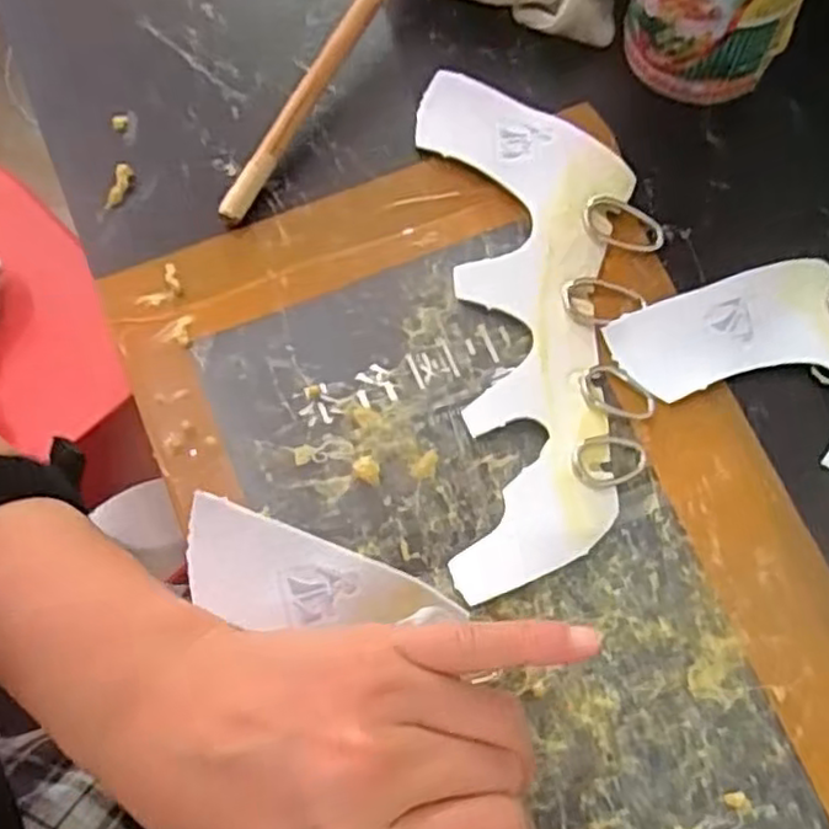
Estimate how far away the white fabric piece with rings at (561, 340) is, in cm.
31.9
